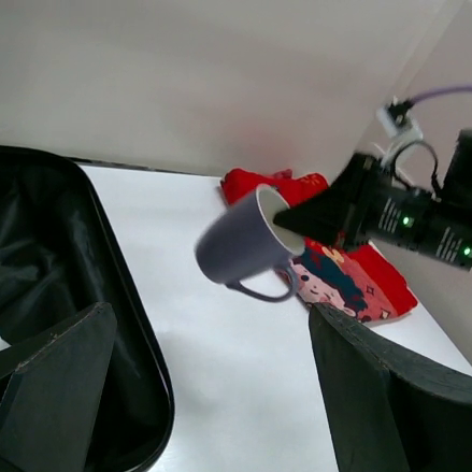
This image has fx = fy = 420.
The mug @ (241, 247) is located 27.0 centimetres from the end effector's fingertips.
